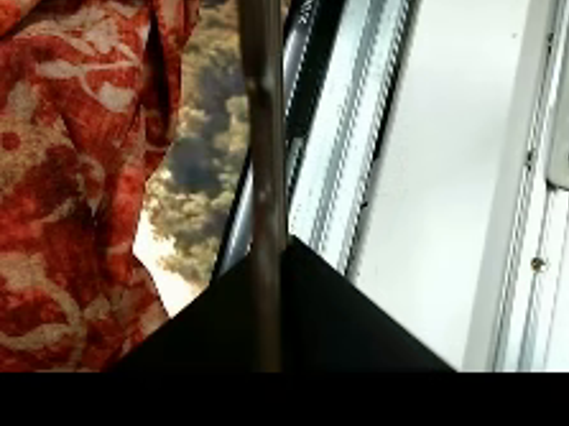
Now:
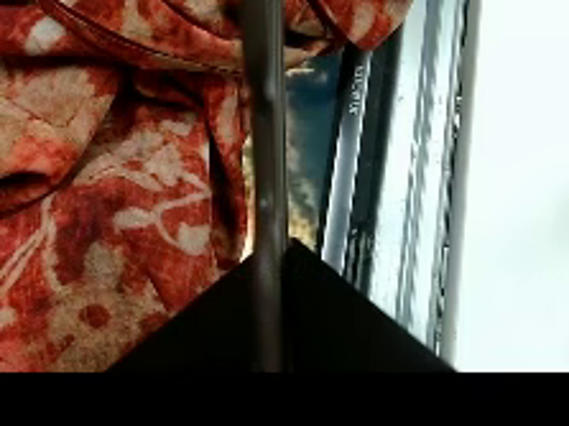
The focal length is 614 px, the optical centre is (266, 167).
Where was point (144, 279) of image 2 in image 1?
[55, 115]
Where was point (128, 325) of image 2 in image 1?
[36, 151]
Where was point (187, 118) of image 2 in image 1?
[136, 3]
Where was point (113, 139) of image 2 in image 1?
[62, 11]
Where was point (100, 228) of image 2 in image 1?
[24, 69]
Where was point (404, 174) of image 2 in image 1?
[344, 82]
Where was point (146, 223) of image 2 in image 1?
[70, 74]
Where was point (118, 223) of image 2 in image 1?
[45, 71]
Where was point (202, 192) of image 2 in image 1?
[131, 61]
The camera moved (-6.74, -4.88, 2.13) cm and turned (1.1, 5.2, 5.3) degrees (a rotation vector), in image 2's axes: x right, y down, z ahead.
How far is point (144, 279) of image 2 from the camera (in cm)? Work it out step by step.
In image 1: (55, 115)
Lens distortion: small
Corrected for the turn = (55, 115) rotated by (-1.1, -5.2, -5.3) degrees = (-13, 148)
Disparity in x = -13 − 144 = -157 px
Pixels from centre = -13 − 266 = -279 px
Depth = (focal length × move right − pixels from centre × move ahead) ÷ disparity = (614 × (-6.74) − (-279) × 2.13) ÷ (-157) = (-4138.36 − (-594.27)) ÷ (-157) = -3544.09 ÷ (-157) = 22.6 cm
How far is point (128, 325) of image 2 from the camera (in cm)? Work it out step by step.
In image 1: (36, 151)
Lens distortion: small
Corrected for the turn = (36, 151) rotated by (-1.1, -5.2, -5.3) degrees = (-30, 187)
Disparity in x = -30 − 128 = -158 px
Pixels from centre = -30 − 266 = -296 px
Depth = (focal length × move right − pixels from centre × move ahead) ÷ disparity = (614 × (-6.74) − (-296) × 2.13) ÷ (-158) = (-4138.36 − (-630.48)) ÷ (-158) = -3507.88 ÷ (-158) = 22.2 cm
